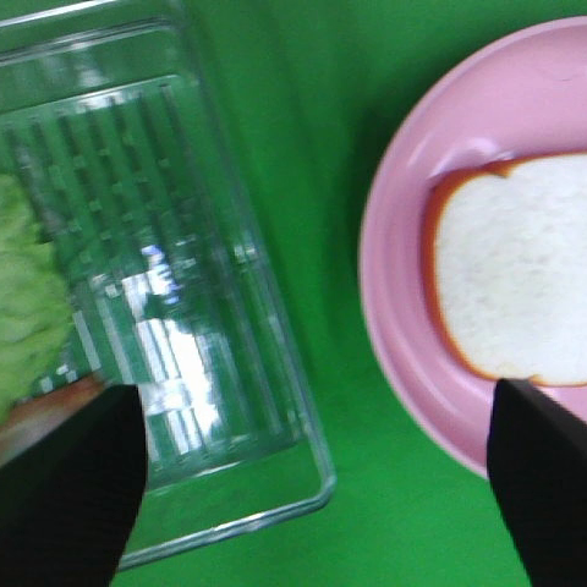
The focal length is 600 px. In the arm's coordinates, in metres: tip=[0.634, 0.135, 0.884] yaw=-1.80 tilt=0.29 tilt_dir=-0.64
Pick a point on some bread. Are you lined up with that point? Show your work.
Bread: at (566, 262)
Going straight down, the gripper lands at: (267, 305)
Error right in the picture ≈ 0.124 m
Error up in the picture ≈ 0.023 m
Picture right, in the arm's axes = (cos(yaw), sin(yaw)) = (cos(-1.80), sin(-1.80)) = (-0.227, -0.974)
Picture up, in the arm's axes = (-sin(yaw), cos(yaw)) = (0.974, -0.227)
Move = error right × picture right + error up × picture up = 0.124 × (-0.227, -0.974) + 0.023 × (0.974, -0.227) = (-0.006, -0.126) m
Target = tip + move = (0.634, 0.135) + (-0.006, -0.126) = (0.628, 0.009) m
Length of the move = √((-0.006)² + (-0.126)²) = 0.126 m
Lined up (within 0.02 m)? 0.126 ≥ 0.02, so no
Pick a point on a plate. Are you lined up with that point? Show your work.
Plate: at (582, 82)
Going straight down, the gripper lands at: (267, 305)
Error right in the picture ≈ 0.137 m
Error up in the picture ≈ 0.101 m
Picture right, in the arm's axes = (cos(yaw), sin(yaw)) = (cos(-1.80), sin(-1.80)) = (-0.227, -0.974)
Picture up, in the arm's axes = (-sin(yaw), cos(yaw)) = (0.974, -0.227)
Move = error right × picture right + error up × picture up = 0.137 × (-0.227, -0.974) + 0.101 × (0.974, -0.227) = (0.067, -0.156) m
Target = tip + move = (0.634, 0.135) + (0.067, -0.156) = (0.701, -0.021) m
Length of the move = √(0.067² + (-0.156)²) = 0.170 m
Lined up (within 0.02 m)? 0.170 ≥ 0.02, so no
